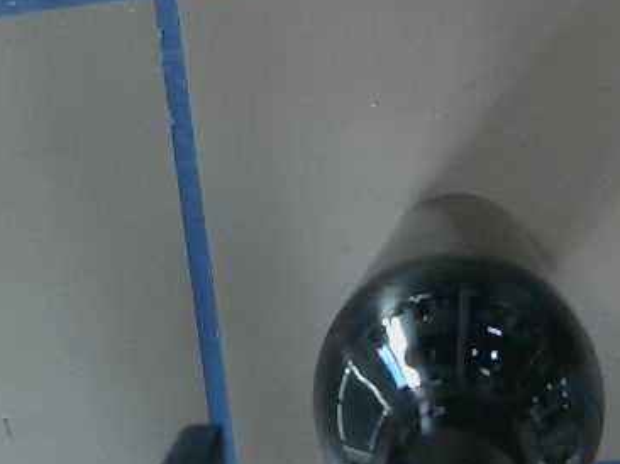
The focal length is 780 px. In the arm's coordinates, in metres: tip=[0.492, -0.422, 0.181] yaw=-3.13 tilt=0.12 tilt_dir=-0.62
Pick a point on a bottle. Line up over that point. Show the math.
Bottle: pixel (456, 378)
Spot straight below the gripper: (457, 436)
Error right in the image ≈ -0.001 m
Error up in the image ≈ 0.008 m
Image right, in the arm's axes = (cos(yaw), sin(yaw)) = (cos(-3.13), sin(-3.13)) = (-1.000, -0.012)
Image up, in the arm's axes = (-sin(yaw), cos(yaw)) = (0.012, -1.000)
Move = error right × image right + error up × image up = -0.001 × (-1.000, -0.012) + 0.008 × (0.012, -1.000) = (0.001, -0.008) m
Target = tip + move = (0.492, -0.422) + (0.001, -0.008) = (0.493, -0.430) m
Distance to move = √(0.001² + (-0.008)²) = 0.008 m
Lined up already (within 0.02 m)? 0.008 < 0.02, so yes
